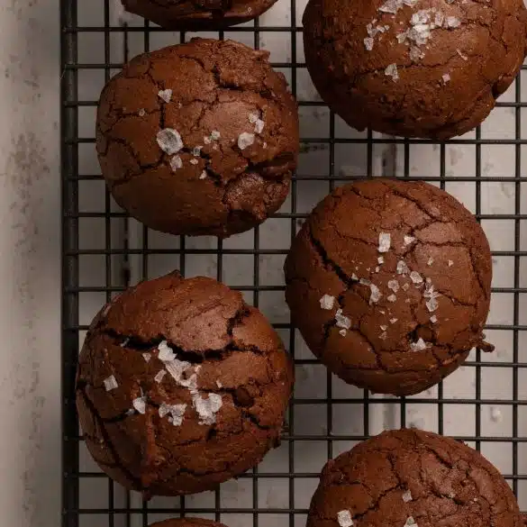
Depth to the surface at (45, 348), please.
Answer: 433 millimeters
So is the brownie cookie at (181, 386) further from the camera than 200 millimeters, would you say? Answer yes or no.
Answer: Yes
What's the depth of the surface at (196, 416) in this frame?
Answer: 354 millimeters
If I'm looking through this camera, how far away is the surface at (345, 286)?
Answer: 367 millimeters
